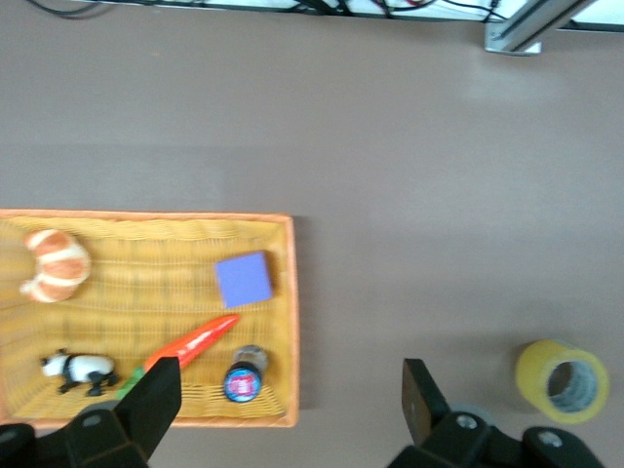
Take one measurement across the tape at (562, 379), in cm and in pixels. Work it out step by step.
Physical size ≈ 10.8 cm
Edges: (548, 416), (575, 347)
Size in pixels = √((575 − 548)² + (416 − 347)²) = 74 px
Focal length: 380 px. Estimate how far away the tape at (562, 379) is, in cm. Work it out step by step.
Distance from the camera = focal length × physical size / size in pixels = 380 × 10.8 / 74 = 55.5 cm
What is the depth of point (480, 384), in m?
0.582
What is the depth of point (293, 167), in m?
0.548
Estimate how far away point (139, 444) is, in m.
0.117
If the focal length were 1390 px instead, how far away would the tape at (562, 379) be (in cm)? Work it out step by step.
Distance from the camera = focal length × physical size / size in pixels = 1390 × 10.8 / 74 = 202.9 cm
